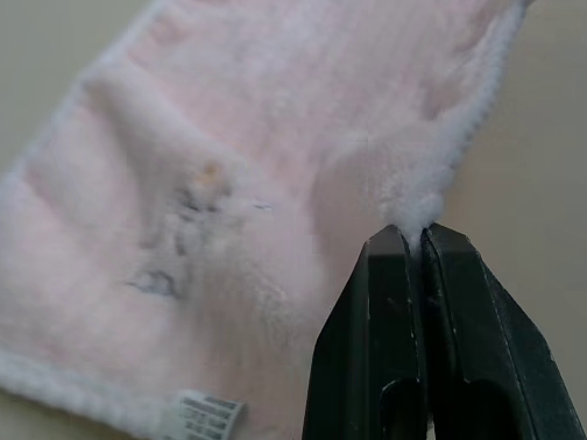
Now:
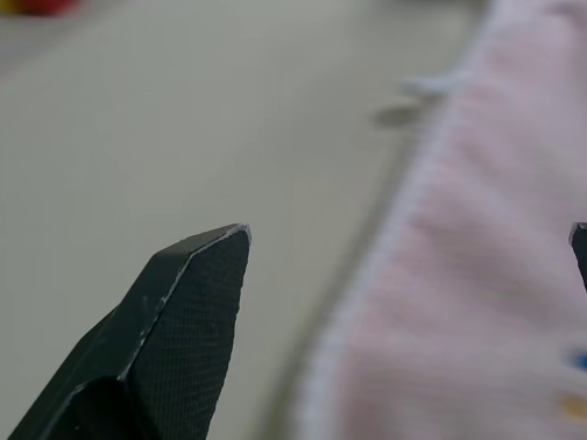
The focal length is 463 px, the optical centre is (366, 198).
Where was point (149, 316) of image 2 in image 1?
on the gripper
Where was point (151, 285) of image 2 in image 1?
on the gripper
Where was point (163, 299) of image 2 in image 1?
on the gripper
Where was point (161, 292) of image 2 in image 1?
on the gripper
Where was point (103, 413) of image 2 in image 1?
on the gripper
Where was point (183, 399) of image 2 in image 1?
on the gripper
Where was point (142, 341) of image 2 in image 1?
on the gripper
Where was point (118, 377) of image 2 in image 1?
on the gripper
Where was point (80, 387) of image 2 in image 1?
on the gripper
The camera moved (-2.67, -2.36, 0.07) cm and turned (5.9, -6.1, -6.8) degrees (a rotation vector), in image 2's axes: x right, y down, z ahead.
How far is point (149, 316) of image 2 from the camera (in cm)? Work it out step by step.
Match in image 1: it moves with the camera, so can't triangulate
Estimated depth ≈ 6.2 cm
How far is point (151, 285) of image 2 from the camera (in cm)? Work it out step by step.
Match in image 1: it moves with the camera, so can't triangulate
Estimated depth ≈ 6.8 cm
